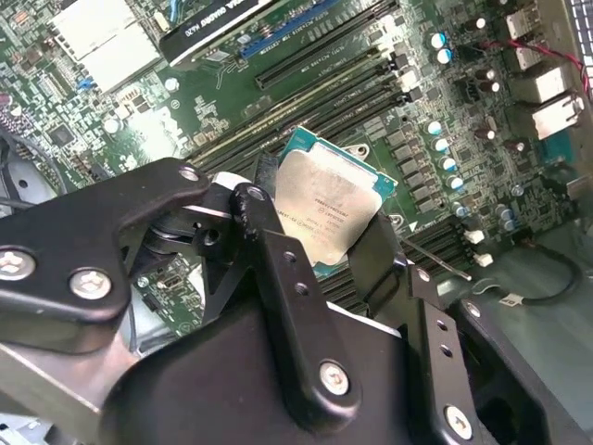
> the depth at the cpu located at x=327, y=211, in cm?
Roughly 14.4 cm
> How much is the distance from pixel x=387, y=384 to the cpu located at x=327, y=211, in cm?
Roughly 7.8 cm
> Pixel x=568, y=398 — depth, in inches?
Roughly 6.6 in
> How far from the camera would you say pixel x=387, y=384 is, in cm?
Roughly 7.6 cm
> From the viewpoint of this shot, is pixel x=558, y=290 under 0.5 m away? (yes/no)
Yes
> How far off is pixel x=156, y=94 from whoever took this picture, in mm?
Roughly 223 mm
